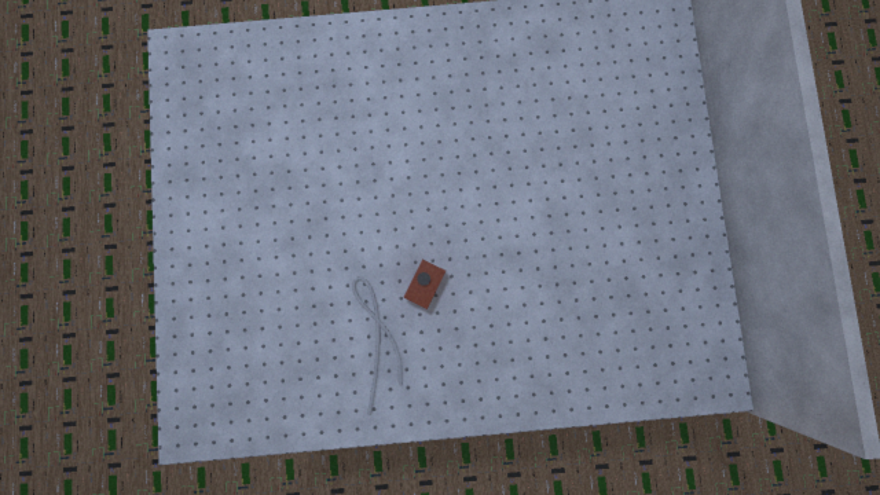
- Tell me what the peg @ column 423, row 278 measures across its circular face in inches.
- roughly 0.8in
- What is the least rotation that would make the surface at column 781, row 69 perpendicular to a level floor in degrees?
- roughly 0°
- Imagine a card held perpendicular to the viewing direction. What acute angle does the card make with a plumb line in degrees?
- roughly 84°
